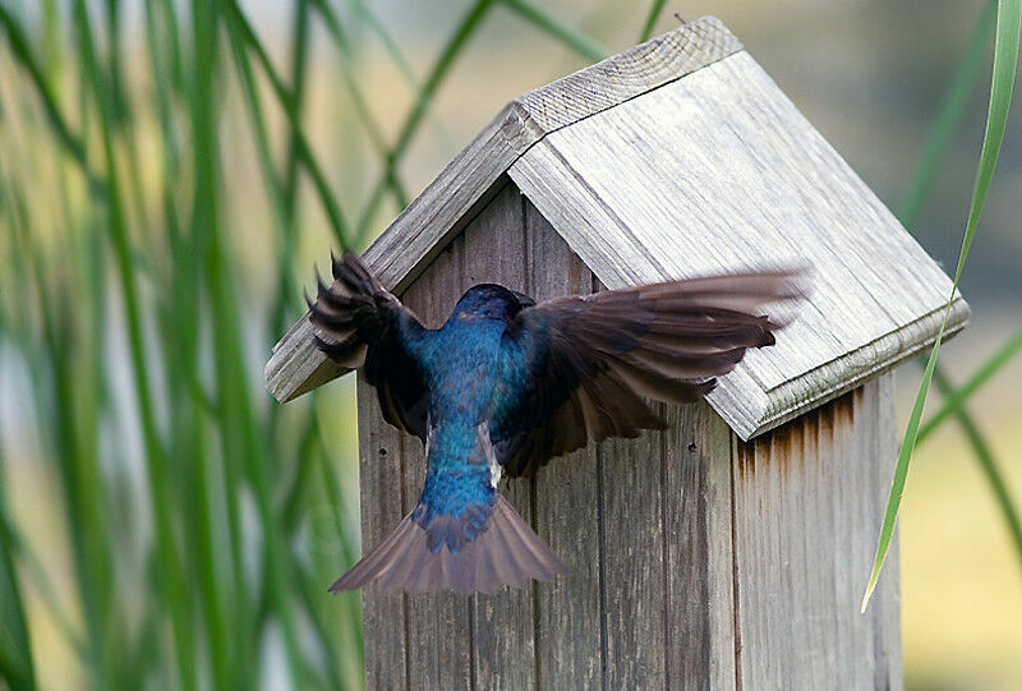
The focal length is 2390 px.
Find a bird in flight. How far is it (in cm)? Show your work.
Location: (524, 399)
Opposite edges: (332, 586), (796, 272)
Span in pixels = √((796 − 332)² + (586 − 272)²) = 560 px
Real span ≈ 21.7 cm
Depth = focal length × real span / span in pixels = 2390 × 21.7 / 560 = 92.6 cm
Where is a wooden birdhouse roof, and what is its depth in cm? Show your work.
Location: (686, 211)
Opposite edges: (446, 170), (947, 277)
Span in pixels = √((947 − 446)² + (277 − 170)²) = 512 px
Real span ≈ 21.1 cm
Depth = focal length × real span / span in pixels = 2390 × 21.1 / 512 = 98.5 cm
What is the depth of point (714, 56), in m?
1.073
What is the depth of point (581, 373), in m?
0.921
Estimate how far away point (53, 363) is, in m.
1.128
